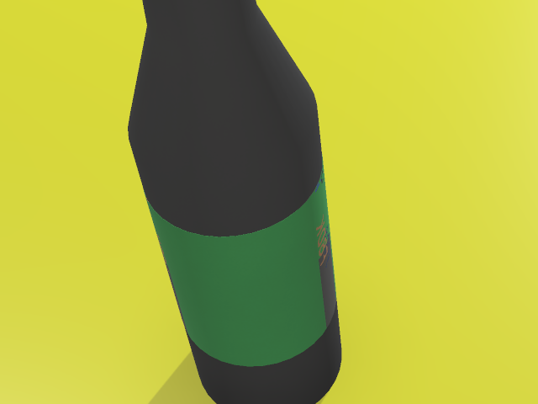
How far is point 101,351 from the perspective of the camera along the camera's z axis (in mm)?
440

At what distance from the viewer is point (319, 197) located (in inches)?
13.39

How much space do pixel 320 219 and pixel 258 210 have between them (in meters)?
0.036

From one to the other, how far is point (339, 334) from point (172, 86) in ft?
0.508

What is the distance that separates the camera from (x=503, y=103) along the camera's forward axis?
0.511 meters

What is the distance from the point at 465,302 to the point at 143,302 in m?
0.139

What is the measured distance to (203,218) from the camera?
1.045 feet

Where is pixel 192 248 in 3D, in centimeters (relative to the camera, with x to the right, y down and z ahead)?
(-2.4, 1.5, 33.3)

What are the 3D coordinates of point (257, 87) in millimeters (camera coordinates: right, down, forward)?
(-3, -33, 296)

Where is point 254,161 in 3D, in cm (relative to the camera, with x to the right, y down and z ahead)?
(-0.4, -1.2, 30.4)

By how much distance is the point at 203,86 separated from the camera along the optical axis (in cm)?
29.1

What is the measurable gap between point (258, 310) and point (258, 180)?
64 mm

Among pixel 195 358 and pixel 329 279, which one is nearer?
pixel 329 279

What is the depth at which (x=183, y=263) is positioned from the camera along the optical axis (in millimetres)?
343

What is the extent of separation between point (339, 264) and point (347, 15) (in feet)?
0.562

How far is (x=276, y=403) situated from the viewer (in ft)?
1.314

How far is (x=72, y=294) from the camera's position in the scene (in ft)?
1.516

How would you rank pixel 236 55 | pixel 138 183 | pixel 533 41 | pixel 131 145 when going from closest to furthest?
pixel 236 55
pixel 131 145
pixel 138 183
pixel 533 41

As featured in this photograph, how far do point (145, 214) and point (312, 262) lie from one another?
15.5 centimetres

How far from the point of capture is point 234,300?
34.9 cm

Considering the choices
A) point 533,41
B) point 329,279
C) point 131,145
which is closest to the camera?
point 131,145

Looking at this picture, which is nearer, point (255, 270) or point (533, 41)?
point (255, 270)
